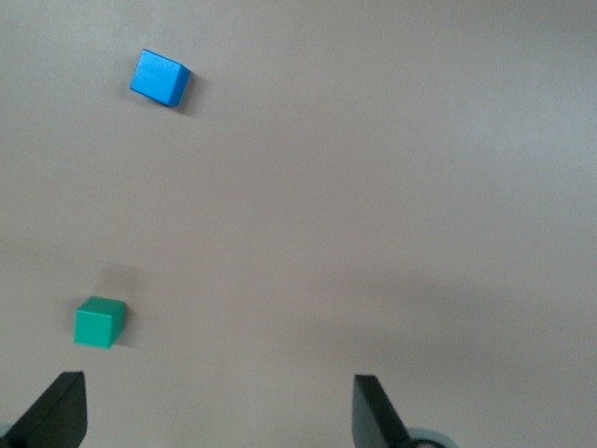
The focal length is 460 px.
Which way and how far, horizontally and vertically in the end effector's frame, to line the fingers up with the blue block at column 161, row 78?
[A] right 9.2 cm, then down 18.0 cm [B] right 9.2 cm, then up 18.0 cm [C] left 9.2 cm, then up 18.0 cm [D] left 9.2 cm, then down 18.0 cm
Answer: C
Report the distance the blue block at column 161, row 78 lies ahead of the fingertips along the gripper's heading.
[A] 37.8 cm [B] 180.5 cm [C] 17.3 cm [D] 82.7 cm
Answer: A
